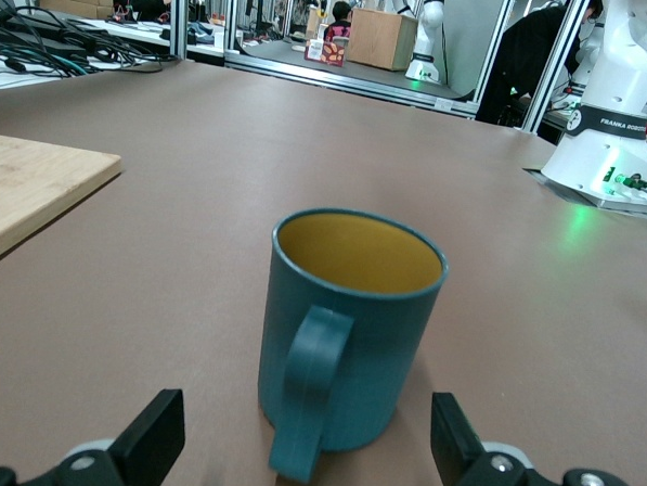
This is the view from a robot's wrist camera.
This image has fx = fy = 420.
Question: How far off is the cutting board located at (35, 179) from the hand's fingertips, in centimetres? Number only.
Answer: 33.4

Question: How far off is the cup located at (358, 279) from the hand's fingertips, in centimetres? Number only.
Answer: 8.1

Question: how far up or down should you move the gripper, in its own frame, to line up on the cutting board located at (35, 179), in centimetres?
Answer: up by 9.8

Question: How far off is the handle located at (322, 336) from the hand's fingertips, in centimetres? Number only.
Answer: 3.3

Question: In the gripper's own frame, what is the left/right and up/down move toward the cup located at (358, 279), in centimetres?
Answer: right by 2.2 / up by 3.6

